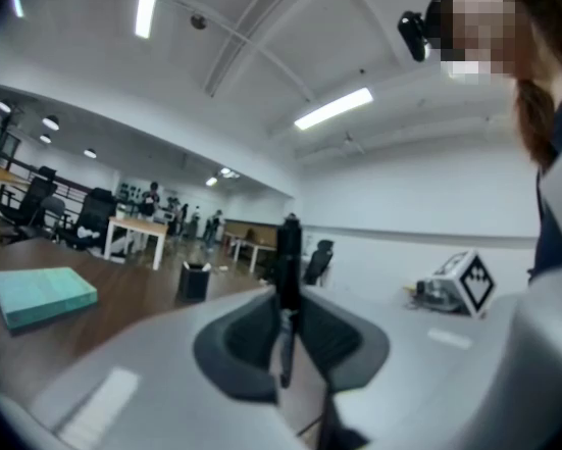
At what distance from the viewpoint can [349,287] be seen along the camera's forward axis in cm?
277.0

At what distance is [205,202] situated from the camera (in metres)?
5.580

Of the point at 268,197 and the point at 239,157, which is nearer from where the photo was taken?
the point at 239,157

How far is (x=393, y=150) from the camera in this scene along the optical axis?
237.4 cm

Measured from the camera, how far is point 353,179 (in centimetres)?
294.4

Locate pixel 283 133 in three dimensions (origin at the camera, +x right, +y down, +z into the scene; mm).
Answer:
(34, -1894, 2849)

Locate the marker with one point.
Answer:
(288, 255)

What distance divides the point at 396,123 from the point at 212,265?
475.5 cm

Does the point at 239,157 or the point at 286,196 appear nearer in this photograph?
the point at 239,157

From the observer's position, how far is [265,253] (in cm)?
443.9

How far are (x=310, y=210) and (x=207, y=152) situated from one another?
2.547m

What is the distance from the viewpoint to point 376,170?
2596 mm

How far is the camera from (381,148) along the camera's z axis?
2.536m

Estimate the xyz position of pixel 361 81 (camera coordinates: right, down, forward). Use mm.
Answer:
(1120, -1986, 1456)

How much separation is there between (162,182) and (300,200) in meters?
5.021

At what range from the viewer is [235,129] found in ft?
8.801

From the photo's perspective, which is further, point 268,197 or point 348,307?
point 268,197

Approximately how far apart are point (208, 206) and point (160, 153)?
9.058 feet
